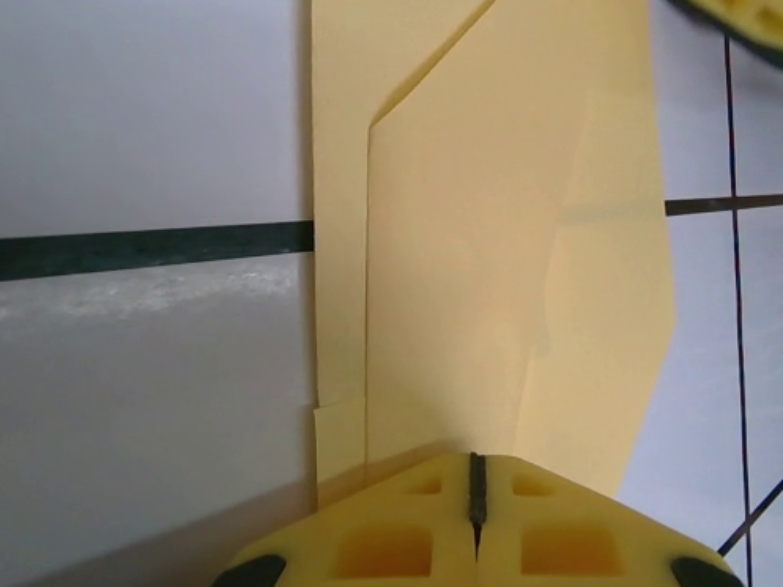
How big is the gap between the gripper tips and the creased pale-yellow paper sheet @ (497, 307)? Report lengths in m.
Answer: 0.030
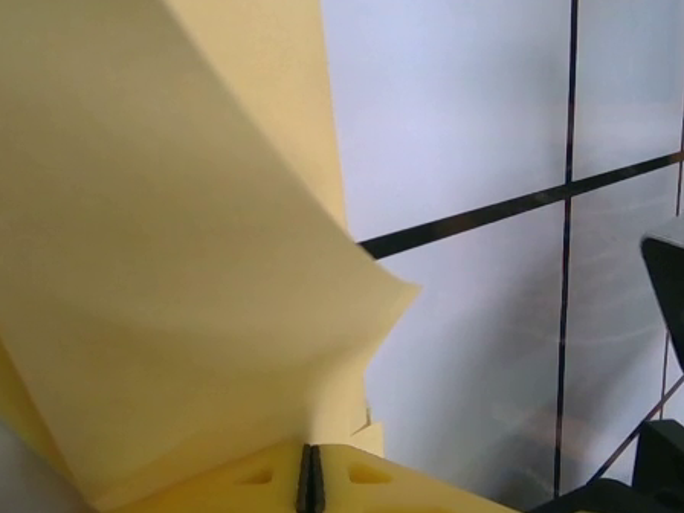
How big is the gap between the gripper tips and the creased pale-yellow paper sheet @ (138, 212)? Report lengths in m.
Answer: 0.050
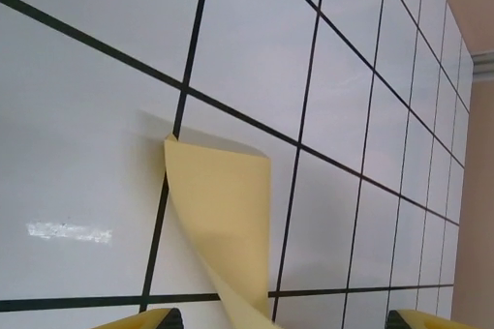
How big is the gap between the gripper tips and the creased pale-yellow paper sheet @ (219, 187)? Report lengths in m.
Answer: 0.119
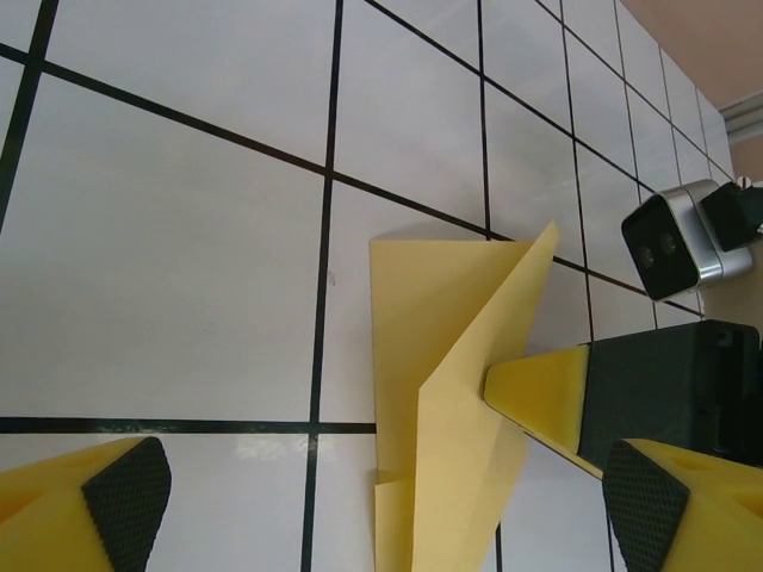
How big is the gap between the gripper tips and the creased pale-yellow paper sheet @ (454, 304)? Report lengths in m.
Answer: 0.132
